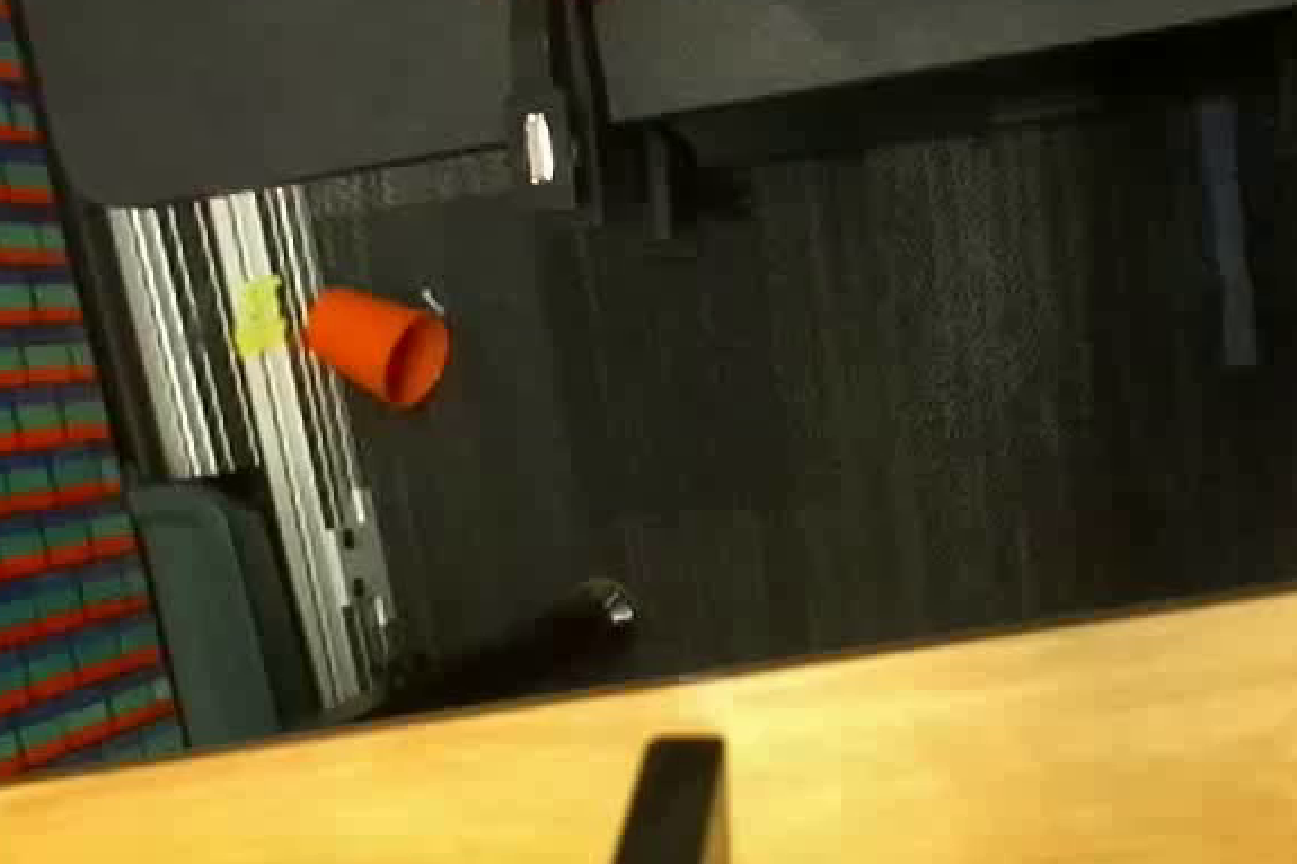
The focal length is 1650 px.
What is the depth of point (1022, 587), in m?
1.326
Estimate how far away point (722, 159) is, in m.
1.290
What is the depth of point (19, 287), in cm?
112.6
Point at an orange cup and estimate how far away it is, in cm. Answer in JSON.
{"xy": [382, 341], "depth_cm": 128.7}
